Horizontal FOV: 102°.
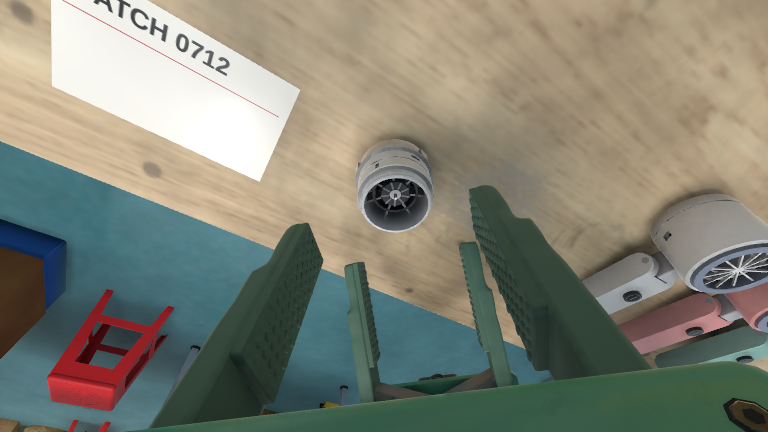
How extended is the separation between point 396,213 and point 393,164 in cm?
4.2

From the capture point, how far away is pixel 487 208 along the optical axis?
0.113m

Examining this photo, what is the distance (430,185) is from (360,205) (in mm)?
42

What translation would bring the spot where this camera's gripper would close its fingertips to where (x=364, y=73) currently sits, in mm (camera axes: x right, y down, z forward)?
(-15, -87, 39)

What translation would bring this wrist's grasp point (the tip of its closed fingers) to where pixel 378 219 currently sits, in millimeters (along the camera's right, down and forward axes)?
(-7, 0, 50)

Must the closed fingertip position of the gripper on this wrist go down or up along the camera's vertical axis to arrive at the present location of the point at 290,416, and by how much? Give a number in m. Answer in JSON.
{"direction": "down", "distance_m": 0.028}

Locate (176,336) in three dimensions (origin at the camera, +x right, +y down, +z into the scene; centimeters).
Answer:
(-127.0, 73.8, 192.1)

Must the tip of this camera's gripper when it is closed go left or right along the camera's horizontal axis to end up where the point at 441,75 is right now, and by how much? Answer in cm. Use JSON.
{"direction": "right", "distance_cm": 3.1}

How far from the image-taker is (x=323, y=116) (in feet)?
0.659

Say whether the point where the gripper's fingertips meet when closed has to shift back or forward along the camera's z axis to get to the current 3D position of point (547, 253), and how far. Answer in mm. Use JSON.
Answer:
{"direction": "back", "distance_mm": 63}

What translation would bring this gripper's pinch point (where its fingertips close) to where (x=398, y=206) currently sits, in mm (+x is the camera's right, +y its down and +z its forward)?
(6, -8, 55)

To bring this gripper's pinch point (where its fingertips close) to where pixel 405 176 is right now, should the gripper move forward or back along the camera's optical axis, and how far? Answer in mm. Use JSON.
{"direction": "forward", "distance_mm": 23}

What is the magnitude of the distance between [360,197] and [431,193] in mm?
42

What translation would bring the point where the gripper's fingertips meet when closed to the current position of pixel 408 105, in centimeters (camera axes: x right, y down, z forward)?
(1.2, -7.2, 5.1)

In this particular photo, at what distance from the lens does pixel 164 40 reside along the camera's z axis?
17.4 centimetres

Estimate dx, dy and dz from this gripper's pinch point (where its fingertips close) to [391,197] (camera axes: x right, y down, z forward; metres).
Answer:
(0.001, -0.014, 0.046)

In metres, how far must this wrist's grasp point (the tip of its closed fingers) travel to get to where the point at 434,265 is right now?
0.150

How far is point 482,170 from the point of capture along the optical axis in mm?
225

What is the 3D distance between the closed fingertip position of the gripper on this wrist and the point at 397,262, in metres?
0.141

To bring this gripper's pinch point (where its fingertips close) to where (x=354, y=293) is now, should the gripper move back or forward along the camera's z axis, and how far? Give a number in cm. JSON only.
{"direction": "forward", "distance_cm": 6.9}
